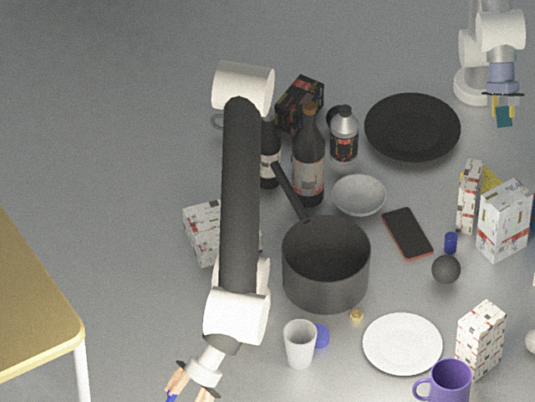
Now find how far the phone at pixel (407, 234) is from the box at pixel (503, 220).
=> 0.26 meters.
How much distance lies between the cup at pixel (299, 342) and the mug at pixel (446, 382), point to point?
=> 0.33 meters.
Work out how far the mug at pixel (446, 382) is from the camera's viewpoint.
=> 4.68 meters.
